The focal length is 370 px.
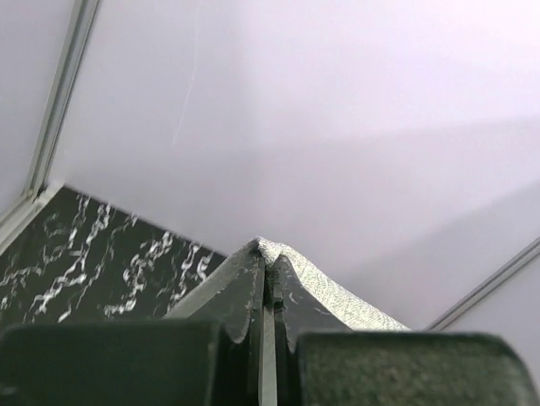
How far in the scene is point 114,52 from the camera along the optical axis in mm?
720

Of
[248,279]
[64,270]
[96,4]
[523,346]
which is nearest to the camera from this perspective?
[248,279]

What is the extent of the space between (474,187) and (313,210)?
39.2cm

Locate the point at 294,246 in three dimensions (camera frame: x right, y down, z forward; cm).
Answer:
(6.6, 11.6, 98.3)

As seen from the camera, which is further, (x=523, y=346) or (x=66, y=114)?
(x=523, y=346)

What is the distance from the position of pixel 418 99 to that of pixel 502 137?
0.222m

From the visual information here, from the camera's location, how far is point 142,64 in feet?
2.403

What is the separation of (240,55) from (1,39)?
38.0 cm

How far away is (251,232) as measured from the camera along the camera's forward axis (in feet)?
3.146

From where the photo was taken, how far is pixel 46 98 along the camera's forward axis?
0.727 metres

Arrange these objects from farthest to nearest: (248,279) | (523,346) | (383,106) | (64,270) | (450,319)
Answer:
(450,319) > (523,346) > (383,106) > (64,270) > (248,279)

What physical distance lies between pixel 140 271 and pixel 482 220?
0.848m

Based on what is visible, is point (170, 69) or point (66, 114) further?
point (66, 114)

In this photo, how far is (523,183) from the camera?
2.845ft

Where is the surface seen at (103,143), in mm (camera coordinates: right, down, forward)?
(-369, -132, 824)

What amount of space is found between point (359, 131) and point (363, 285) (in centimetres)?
48.2

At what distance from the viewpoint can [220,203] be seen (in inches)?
35.78

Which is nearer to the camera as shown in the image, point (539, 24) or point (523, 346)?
point (539, 24)

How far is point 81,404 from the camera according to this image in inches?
1.15

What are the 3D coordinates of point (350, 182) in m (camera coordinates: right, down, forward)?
(0.191, -0.049, 0.874)

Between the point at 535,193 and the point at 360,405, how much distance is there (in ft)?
3.518

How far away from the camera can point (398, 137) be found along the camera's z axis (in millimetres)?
809

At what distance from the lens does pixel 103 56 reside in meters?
0.725
